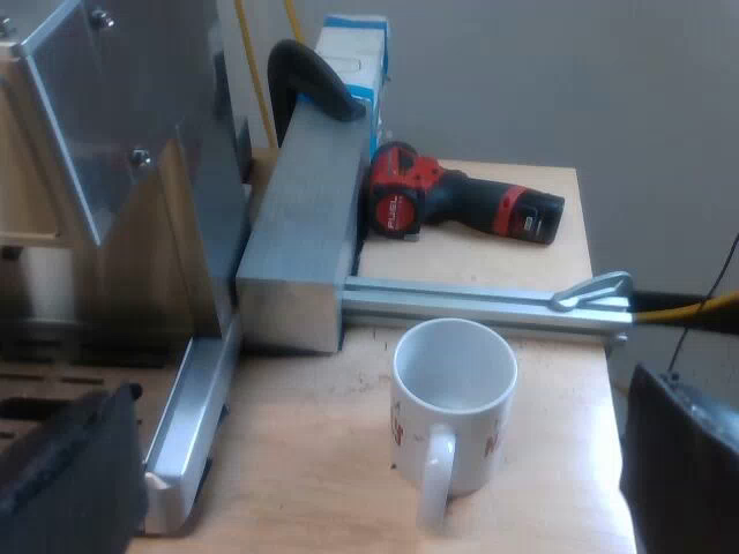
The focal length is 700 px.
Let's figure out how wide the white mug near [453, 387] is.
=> About 7.4 centimetres.
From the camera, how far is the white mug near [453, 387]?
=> About 51.5 centimetres.
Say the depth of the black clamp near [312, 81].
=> About 72.2 centimetres.
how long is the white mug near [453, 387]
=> About 12.1 centimetres.
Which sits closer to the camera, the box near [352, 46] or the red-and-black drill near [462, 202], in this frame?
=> The red-and-black drill.
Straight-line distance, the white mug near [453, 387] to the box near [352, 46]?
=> About 48.3 centimetres.
